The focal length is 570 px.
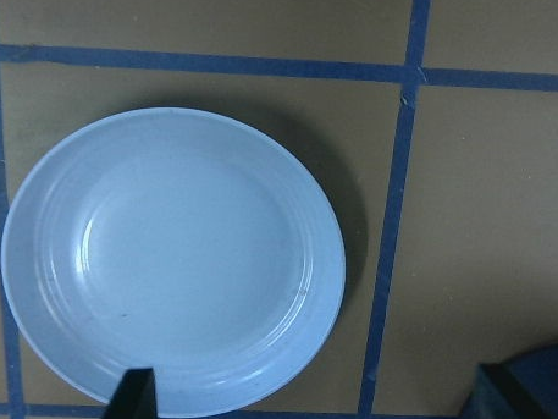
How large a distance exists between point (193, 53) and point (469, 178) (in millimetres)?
180

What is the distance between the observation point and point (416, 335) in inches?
15.08

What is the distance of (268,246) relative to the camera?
0.354 metres

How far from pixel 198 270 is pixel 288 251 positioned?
2.29 inches

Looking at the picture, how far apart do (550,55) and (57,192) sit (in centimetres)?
29.3

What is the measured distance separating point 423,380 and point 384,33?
0.233 meters

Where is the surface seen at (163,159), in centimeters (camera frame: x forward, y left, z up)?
(33.1, 6.8, 2.9)

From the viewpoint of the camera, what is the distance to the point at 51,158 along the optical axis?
1.024 ft

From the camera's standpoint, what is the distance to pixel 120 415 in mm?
124

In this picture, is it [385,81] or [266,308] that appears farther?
[266,308]

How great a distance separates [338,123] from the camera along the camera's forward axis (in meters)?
0.331

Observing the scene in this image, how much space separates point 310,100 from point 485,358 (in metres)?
0.213

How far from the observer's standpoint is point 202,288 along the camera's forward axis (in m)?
0.363

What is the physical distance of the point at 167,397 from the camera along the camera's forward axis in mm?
377

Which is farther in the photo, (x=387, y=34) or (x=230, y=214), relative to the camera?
(x=230, y=214)

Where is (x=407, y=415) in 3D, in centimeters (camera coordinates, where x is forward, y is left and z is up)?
(40.6, -8.9, -14.4)

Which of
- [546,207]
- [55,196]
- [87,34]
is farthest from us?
[546,207]

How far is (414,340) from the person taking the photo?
0.384m

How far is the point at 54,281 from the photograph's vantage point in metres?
0.353

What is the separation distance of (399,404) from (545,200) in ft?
0.555

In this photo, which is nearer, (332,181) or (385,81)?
(385,81)

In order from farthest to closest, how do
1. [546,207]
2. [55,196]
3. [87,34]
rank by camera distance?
[546,207]
[55,196]
[87,34]

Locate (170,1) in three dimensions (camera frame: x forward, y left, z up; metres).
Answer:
(0.303, 0.059, 0.113)
